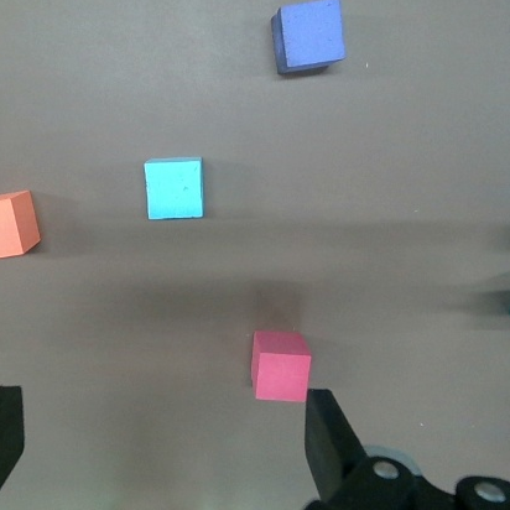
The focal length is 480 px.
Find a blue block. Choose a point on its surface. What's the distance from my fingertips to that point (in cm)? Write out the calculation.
Where the fingertips would meet: pixel (166, 399), depth ~ 16.4 cm
Blue block: pixel (307, 27), depth ~ 46.8 cm
Ahead = object depth - fingertip depth = 46.8 - 16.4 = 30.4 cm
Right of the fingertips ~ 11.9 cm
Down from the fingertips ~ -24.9 cm
Total distance = sqrt(ahead**2 + right**2 + down**2) = sqrt(30.4**2 + 11.9**2 + (-24.9)**2) = 41.1 cm
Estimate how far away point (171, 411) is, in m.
0.62
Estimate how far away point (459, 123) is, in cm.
54.3
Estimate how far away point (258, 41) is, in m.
0.53
